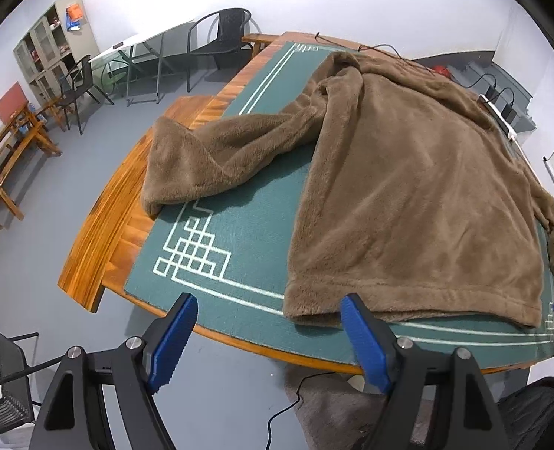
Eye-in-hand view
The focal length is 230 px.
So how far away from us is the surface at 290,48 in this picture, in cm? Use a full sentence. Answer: Relative to the camera, the surface at 290,48 sits at a depth of 48.3 cm.
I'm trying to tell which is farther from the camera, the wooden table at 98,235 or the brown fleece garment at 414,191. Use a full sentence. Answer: From the camera's viewpoint, the farther of the wooden table at 98,235 and the brown fleece garment at 414,191 is the wooden table.
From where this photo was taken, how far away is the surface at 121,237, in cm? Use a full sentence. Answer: In camera coordinates, the surface at 121,237 has a depth of 21.8 cm.
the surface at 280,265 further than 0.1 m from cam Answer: yes
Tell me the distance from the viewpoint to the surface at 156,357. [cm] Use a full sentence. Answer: Along the camera's viewing axis, the surface at 156,357 is 6.2 cm out.
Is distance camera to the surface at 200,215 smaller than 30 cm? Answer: yes
